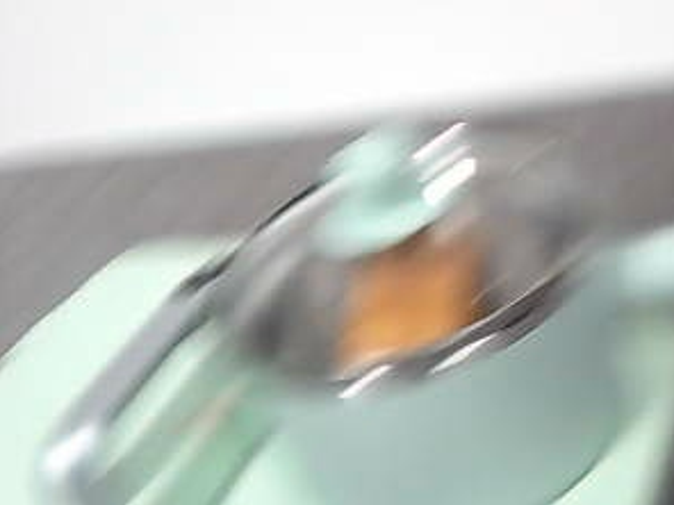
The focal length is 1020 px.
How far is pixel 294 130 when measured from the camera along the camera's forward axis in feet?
3.04

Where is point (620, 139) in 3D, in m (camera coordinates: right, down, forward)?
(0.198, -0.078, 0.715)

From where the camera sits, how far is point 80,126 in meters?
1.05

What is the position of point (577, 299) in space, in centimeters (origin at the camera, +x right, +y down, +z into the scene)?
(8.6, 1.7, 36.5)

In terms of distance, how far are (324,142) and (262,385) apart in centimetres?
51.8

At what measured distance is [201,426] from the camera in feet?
1.50

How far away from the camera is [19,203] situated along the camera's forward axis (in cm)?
100.2

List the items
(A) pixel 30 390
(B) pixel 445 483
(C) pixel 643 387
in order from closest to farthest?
(B) pixel 445 483 < (C) pixel 643 387 < (A) pixel 30 390

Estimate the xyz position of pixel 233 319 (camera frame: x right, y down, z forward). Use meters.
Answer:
(-0.042, 0.027, 0.417)

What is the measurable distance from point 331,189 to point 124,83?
0.60 meters

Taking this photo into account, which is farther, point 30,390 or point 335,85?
point 335,85

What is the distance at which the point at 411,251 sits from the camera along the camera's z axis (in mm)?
402

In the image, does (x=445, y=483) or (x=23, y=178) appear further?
(x=23, y=178)

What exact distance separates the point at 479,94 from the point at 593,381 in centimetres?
49.2

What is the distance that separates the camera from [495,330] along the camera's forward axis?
0.35 meters

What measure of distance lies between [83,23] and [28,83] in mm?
111

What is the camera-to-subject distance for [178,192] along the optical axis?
90.0 cm

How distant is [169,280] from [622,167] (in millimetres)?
314

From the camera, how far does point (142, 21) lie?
947mm

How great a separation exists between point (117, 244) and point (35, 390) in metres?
0.34

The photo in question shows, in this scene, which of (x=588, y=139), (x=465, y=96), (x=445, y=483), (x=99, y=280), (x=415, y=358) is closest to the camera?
(x=415, y=358)

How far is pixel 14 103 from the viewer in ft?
3.52

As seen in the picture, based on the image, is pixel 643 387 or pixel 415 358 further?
pixel 643 387
